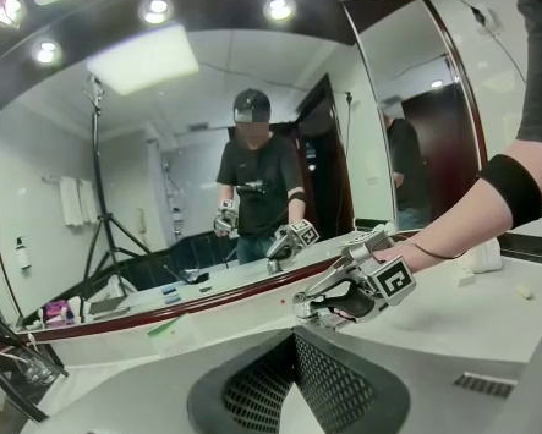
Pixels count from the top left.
Input: what is distance of point (184, 257) to the camera
Answer in a sentence.
Output: Seen from the camera, point (184, 257) lies at a depth of 2.22 m.
Input: Depth of point (263, 155) from the viewer? Answer in a sentence.
Output: Point (263, 155) is at a depth of 1.01 m.
Input: Please report the distance between the lens and point (143, 203). Answer in a sentence.
Output: The distance between the lens and point (143, 203) is 1.60 m.
Input: ok so point (447, 111) and point (327, 106), which one is further away from the camera in this shot
Answer in a sentence.
Output: Of point (447, 111) and point (327, 106), the more distant from the viewpoint is point (327, 106).
Input: what depth is point (162, 240) at
Answer in a sentence.
Output: The range from the camera to point (162, 240) is 1.66 m.
Input: Along the viewing direction, how far away is point (226, 158)? Answer in a sentence.
Output: The distance between the lens and point (226, 158) is 1.05 m.
Input: Estimate, in the real 3D scene, the distance from point (184, 257) to point (263, 155). Answer in a sentence.
Output: The Euclidean distance from point (184, 257) to point (263, 155) measures 1.81 m.
